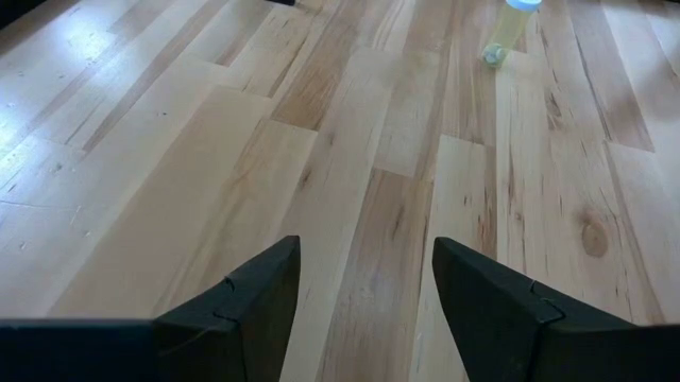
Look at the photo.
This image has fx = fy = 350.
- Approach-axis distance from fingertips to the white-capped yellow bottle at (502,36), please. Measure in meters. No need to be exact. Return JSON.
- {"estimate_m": 0.23}
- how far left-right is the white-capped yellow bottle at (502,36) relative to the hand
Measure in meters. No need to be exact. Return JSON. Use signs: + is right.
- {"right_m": 0.13}
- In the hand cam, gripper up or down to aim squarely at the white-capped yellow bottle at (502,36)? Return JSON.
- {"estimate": "up"}
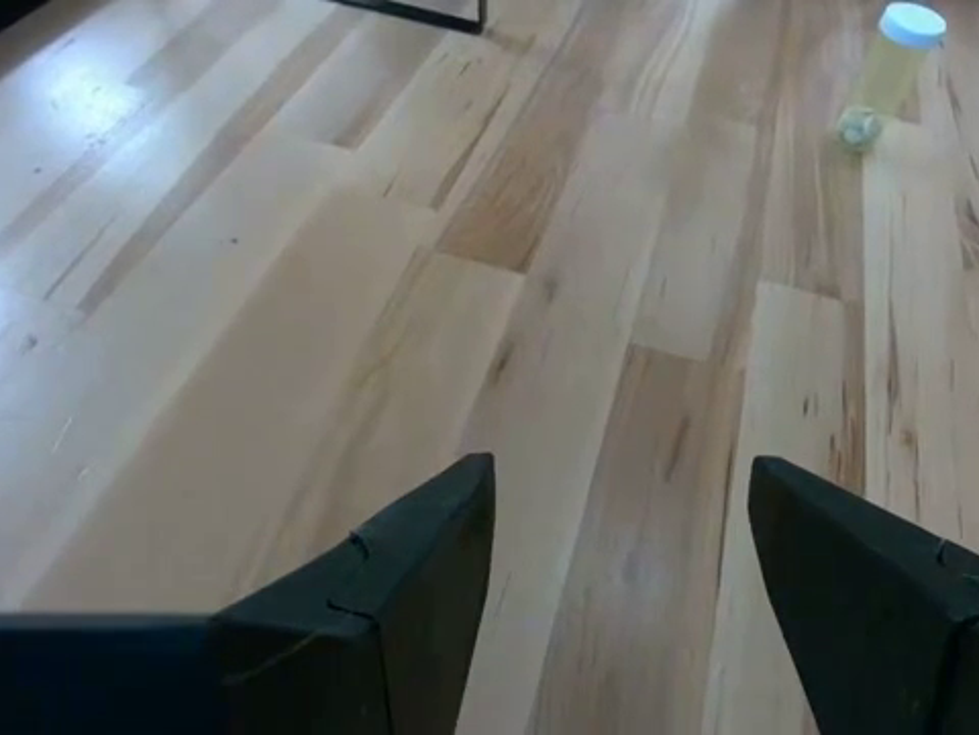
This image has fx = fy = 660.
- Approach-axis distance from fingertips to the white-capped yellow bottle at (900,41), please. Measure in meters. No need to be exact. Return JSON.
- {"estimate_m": 0.21}
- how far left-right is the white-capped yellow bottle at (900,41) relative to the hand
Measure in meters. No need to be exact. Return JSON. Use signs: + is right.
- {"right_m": 0.13}
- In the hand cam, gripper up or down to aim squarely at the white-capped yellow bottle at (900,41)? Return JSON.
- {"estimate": "up"}
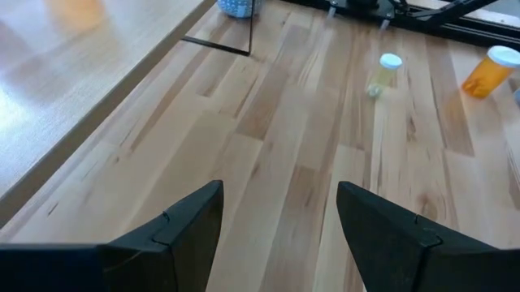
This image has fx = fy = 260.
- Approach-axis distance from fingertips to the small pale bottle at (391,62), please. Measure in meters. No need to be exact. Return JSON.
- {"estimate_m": 0.26}
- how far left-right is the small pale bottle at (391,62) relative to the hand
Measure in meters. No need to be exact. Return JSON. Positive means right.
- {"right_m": 0.16}
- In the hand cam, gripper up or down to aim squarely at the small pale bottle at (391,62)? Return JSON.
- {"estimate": "up"}
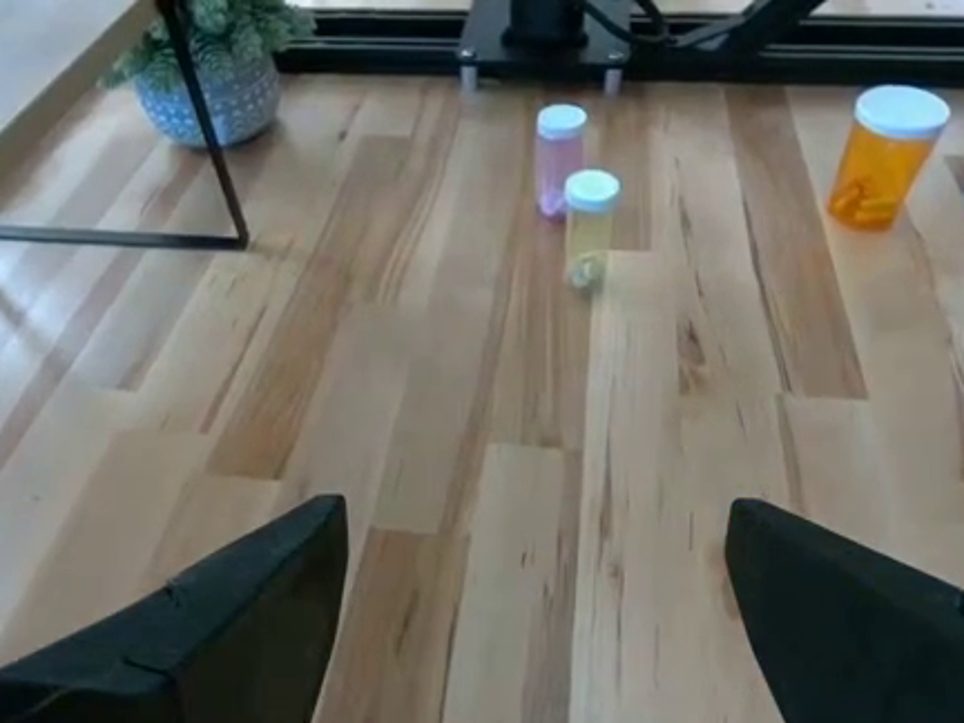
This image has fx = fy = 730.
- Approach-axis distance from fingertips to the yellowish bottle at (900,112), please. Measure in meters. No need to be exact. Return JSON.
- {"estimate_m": 0.31}
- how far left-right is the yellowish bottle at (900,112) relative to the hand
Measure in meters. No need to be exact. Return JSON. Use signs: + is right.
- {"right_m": 0.21}
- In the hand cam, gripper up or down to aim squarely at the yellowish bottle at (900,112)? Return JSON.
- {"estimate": "up"}
